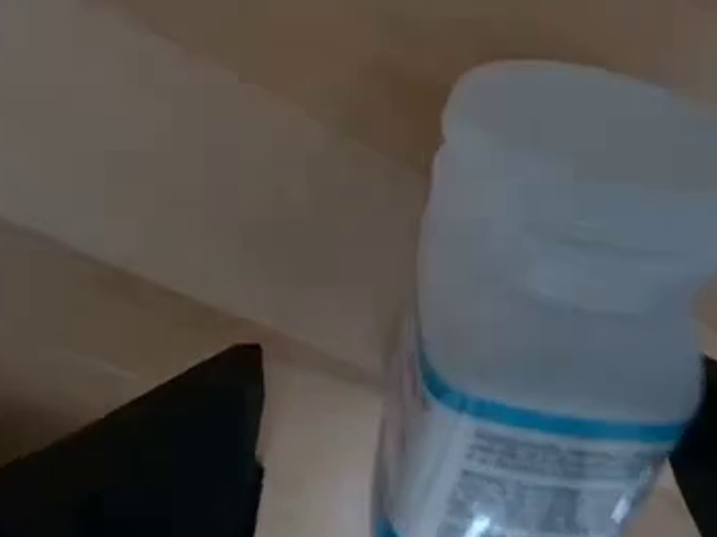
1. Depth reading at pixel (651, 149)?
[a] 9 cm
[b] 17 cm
[a]
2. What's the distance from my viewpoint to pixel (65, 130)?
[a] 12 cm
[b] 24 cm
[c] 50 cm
[a]
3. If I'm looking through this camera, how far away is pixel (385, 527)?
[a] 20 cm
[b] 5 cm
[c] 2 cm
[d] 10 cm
[d]
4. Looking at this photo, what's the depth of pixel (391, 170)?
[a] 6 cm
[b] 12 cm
[b]
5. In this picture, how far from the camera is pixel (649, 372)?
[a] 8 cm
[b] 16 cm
[a]
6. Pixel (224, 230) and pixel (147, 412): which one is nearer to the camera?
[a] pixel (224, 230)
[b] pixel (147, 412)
[b]
